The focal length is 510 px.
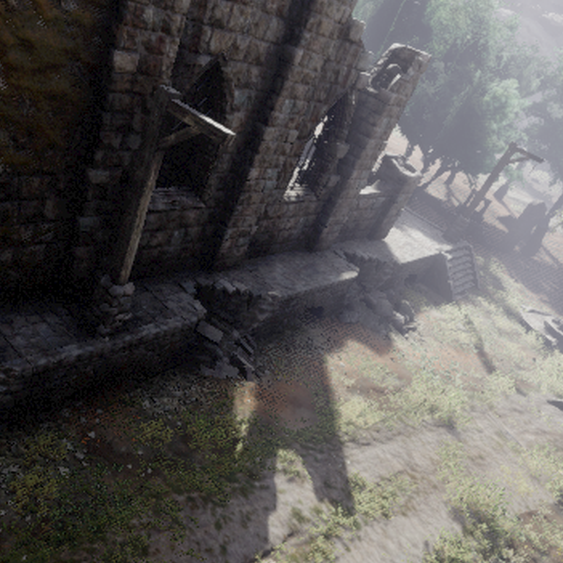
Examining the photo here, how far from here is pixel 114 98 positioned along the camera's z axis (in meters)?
8.95

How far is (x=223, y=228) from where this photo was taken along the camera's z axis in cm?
1379

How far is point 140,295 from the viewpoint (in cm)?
1199

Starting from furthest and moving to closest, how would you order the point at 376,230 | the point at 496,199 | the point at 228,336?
the point at 496,199, the point at 376,230, the point at 228,336

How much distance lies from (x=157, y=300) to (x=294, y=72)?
233 inches

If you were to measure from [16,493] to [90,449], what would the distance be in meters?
1.75

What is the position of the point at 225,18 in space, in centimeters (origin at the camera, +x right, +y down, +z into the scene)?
(-116, -485, 1042)

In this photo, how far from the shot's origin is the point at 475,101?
33995 millimetres

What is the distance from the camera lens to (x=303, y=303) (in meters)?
16.2

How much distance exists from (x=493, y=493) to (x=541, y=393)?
8419 mm

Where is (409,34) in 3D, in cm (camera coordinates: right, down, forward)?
(785, -1567, 3813)

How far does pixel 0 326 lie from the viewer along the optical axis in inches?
357

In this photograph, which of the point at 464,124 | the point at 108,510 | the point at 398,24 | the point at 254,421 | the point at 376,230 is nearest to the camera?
the point at 108,510

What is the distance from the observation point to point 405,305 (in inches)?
827

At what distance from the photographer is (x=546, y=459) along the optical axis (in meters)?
16.1

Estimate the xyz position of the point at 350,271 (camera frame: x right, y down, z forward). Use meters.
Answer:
(2.22, -0.21, 18.47)

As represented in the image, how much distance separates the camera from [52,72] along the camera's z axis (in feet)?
26.7

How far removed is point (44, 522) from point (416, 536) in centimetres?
774

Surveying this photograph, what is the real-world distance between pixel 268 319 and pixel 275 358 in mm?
1126

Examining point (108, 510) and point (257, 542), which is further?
point (257, 542)

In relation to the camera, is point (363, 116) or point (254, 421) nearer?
point (254, 421)

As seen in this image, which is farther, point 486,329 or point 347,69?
point 486,329

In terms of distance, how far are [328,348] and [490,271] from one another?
17154 mm
